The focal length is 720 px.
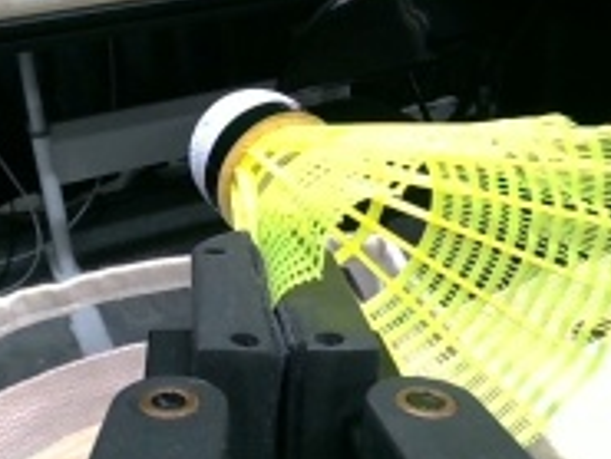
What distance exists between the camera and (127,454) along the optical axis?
0.064 meters

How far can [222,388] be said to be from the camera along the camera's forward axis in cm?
8.2

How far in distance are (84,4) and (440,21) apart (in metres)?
0.533

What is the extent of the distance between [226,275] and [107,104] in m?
1.726

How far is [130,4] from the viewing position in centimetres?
96.6

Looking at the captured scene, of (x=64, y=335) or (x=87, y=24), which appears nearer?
(x=64, y=335)

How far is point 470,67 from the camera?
4.361ft

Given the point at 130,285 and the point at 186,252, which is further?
the point at 186,252

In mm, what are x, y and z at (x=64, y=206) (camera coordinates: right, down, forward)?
(-568, -55, 1641)

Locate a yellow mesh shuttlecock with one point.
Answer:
[447, 249]

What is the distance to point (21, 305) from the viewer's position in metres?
0.201

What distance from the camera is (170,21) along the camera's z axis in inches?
38.92

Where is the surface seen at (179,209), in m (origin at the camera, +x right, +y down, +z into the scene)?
(-0.363, -0.055, 2.037)

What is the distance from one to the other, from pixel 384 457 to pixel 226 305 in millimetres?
31

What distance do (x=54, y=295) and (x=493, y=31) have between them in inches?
46.09

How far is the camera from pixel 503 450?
6.9cm

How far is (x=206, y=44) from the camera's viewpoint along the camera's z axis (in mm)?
1780

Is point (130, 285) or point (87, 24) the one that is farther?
point (87, 24)
